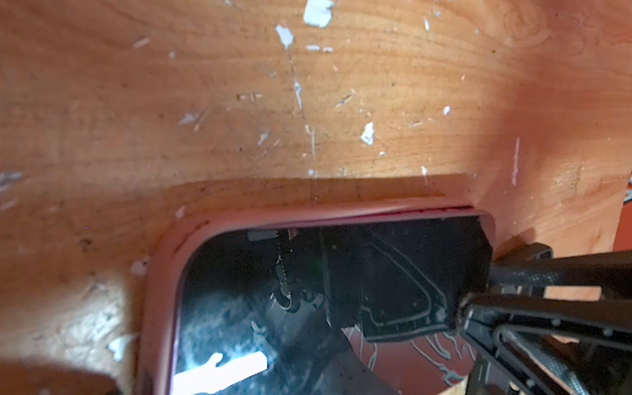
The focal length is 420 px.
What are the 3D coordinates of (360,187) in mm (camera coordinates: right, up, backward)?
(15, 4, -143)

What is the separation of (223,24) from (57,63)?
3.6 centimetres

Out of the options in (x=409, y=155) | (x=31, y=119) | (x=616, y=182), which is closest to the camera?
(x=31, y=119)

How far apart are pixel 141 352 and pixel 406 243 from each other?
0.089 metres

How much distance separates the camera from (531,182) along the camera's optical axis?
0.268 m

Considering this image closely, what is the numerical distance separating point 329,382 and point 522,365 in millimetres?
86

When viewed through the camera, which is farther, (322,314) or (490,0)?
(490,0)

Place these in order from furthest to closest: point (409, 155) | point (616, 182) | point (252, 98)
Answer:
point (616, 182) → point (409, 155) → point (252, 98)

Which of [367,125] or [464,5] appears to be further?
[464,5]

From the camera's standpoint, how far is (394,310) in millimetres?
149

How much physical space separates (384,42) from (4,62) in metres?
0.104

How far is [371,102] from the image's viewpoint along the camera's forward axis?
0.136 metres

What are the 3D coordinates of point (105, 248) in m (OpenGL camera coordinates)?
(-0.044, -0.010, -0.086)

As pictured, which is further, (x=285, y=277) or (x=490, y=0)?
(x=490, y=0)

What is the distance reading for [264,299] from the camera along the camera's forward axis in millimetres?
106

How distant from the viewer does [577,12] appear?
25.7 centimetres

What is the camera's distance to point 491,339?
177 mm

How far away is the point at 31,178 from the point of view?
0.072 m

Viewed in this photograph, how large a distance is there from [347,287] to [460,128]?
0.308 ft

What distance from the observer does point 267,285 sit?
106mm

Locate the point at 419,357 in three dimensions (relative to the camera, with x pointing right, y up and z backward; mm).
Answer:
(39, -57, -167)

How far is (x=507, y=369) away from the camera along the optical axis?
173 mm

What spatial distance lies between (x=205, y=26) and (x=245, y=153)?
1.18 inches
